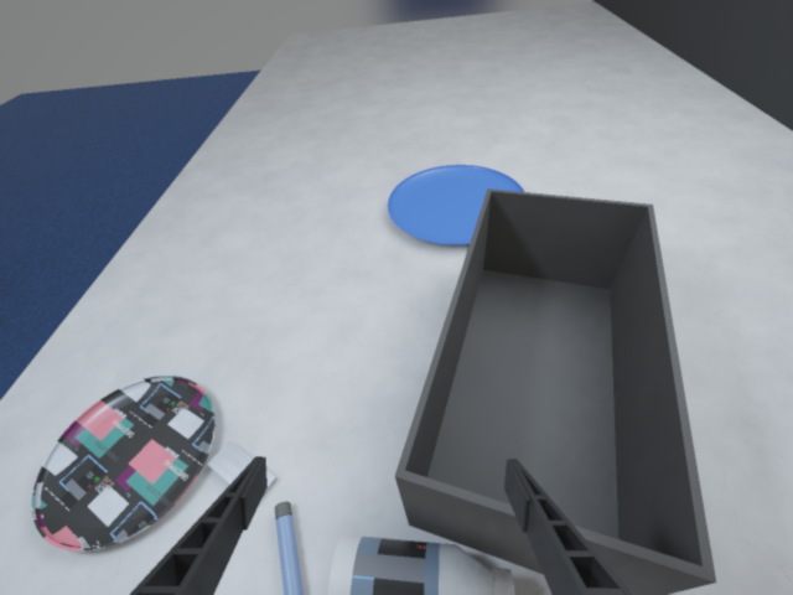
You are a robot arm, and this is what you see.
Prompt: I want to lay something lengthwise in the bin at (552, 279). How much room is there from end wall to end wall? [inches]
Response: 12.2 inches

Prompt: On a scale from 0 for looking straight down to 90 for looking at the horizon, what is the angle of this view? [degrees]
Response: 43°

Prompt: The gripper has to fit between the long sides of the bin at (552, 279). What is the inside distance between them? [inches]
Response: 6.1 inches

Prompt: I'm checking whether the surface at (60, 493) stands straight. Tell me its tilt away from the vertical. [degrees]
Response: 80°

